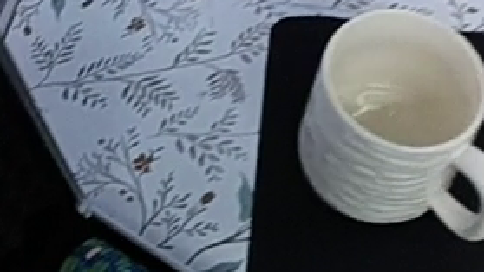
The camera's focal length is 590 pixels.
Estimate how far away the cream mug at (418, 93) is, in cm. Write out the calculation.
True span ≈ 11.5 cm
Edge pixels: (396, 220), (431, 20)
Apparent span = √((431 - 396)² + (220 - 20)²) = 203 px
Depth = focal length × true span / apparent span = 590 × 11.5 / 203 = 33.4 cm
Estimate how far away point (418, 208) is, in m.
0.328
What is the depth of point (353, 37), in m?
0.317
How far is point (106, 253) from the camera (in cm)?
30.0
